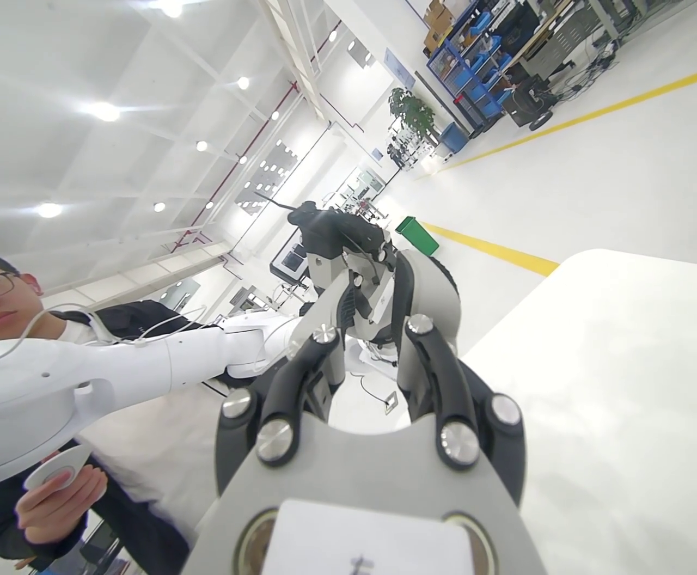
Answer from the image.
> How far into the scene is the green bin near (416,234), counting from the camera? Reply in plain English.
Measured from the camera, the green bin near (416,234) is 2.76m away.
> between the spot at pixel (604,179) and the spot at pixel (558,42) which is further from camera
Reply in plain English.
From the camera's viewpoint, the farther of the spot at pixel (604,179) and the spot at pixel (558,42) is the spot at pixel (558,42).
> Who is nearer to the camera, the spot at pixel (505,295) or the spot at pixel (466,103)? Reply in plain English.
The spot at pixel (505,295) and the spot at pixel (466,103) differ in depth, and the closer of them is the spot at pixel (505,295).
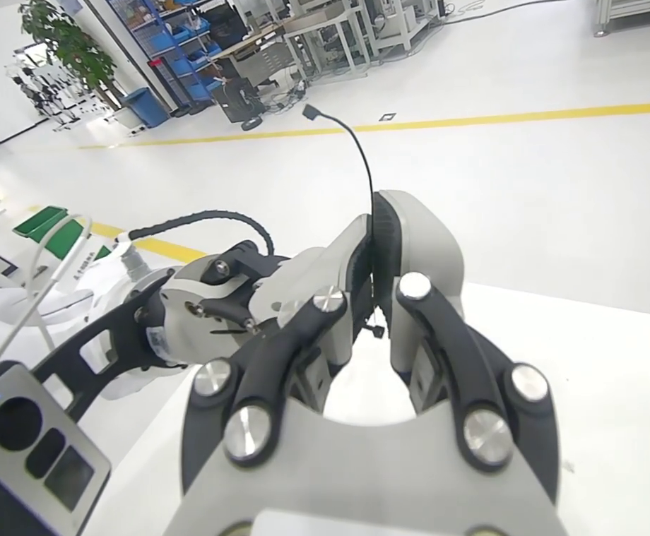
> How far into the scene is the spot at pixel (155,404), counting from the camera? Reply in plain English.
Measured from the camera, the spot at pixel (155,404) is 1.63m away.
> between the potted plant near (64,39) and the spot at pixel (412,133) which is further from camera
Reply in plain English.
From the camera's viewpoint, the farther of the potted plant near (64,39) and the spot at pixel (412,133) is the potted plant near (64,39).
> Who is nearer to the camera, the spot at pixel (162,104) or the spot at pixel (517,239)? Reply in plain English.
The spot at pixel (162,104) and the spot at pixel (517,239) differ in depth, and the closer of them is the spot at pixel (517,239).
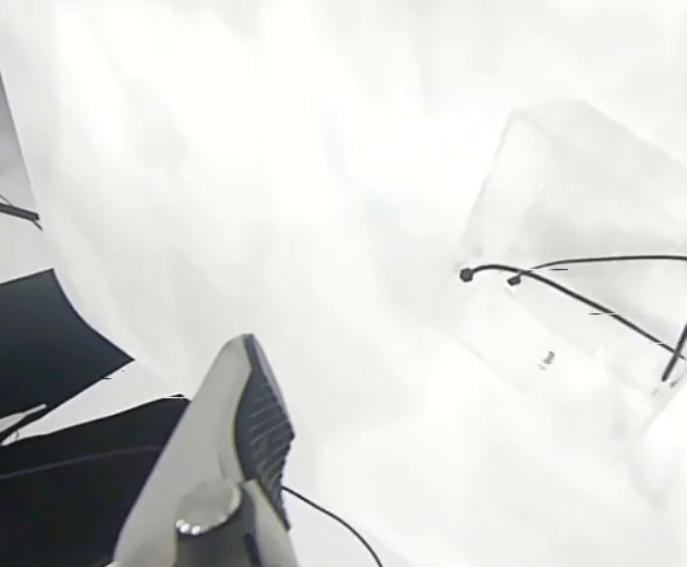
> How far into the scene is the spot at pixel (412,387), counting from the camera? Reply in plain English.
Measured from the camera, the spot at pixel (412,387) is 0.31m away.
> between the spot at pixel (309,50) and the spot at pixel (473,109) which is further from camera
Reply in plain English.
From the camera's viewpoint, the farther of the spot at pixel (309,50) and the spot at pixel (473,109) is the spot at pixel (309,50).
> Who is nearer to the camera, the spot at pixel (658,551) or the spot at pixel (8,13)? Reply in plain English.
The spot at pixel (658,551) and the spot at pixel (8,13) differ in depth, and the closer of them is the spot at pixel (658,551).
